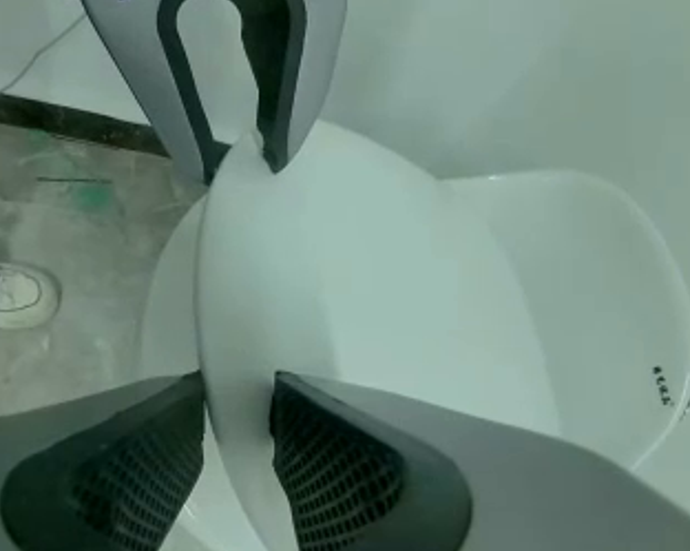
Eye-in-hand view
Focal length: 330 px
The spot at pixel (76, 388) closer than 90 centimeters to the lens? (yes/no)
Yes.

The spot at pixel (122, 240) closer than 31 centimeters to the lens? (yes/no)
No.

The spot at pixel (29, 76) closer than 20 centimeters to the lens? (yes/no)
No.

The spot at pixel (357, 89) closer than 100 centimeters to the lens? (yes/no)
Yes.

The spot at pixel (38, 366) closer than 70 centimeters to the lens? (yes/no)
Yes.

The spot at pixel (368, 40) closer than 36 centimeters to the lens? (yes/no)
No.

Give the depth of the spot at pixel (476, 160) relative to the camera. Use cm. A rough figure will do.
90 centimeters or so.

